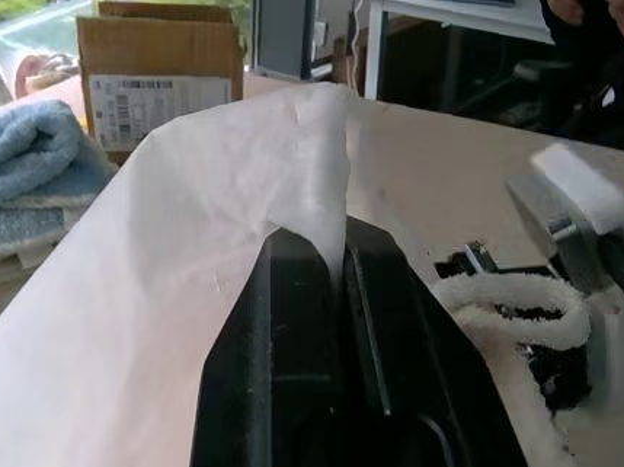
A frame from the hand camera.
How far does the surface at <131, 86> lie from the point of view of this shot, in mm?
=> 457mm.
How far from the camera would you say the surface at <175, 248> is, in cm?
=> I'd estimate 12.7cm.
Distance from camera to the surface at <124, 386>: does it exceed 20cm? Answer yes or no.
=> no
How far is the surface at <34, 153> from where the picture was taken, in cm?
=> 33.4cm, roughly.
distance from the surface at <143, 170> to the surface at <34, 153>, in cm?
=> 22.0cm or so.
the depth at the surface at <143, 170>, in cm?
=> About 15.4cm from the camera.
